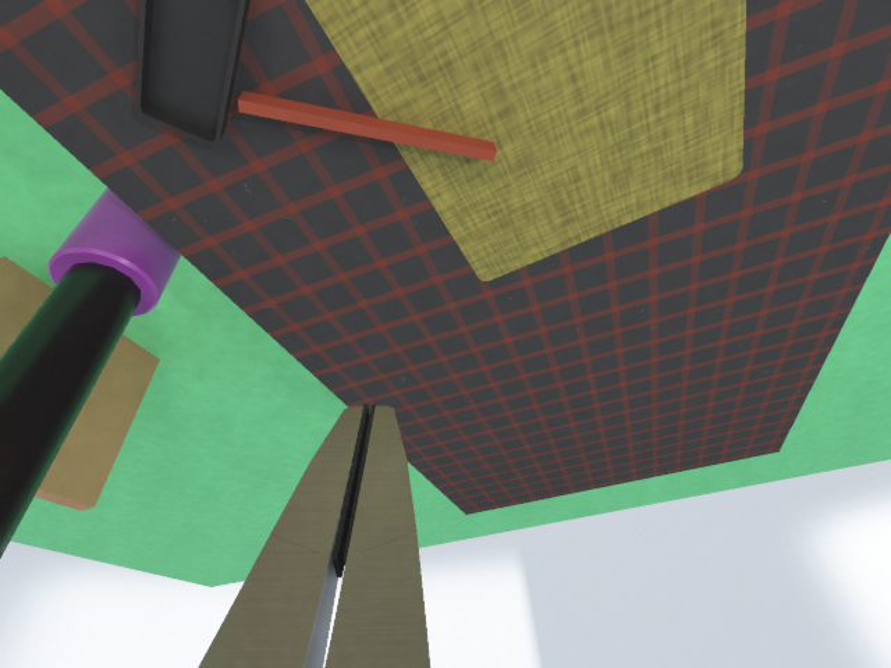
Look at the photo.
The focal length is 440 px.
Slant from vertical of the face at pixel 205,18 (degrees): 90
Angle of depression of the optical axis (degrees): 41
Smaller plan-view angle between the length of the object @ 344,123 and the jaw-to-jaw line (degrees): 13
